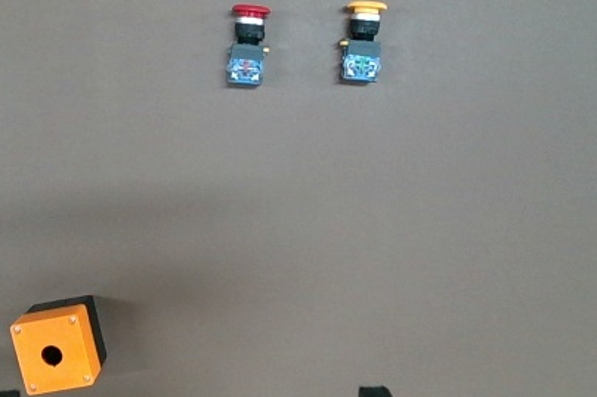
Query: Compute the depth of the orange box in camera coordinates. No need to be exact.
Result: 58 centimetres
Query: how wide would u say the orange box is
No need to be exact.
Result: 9 centimetres
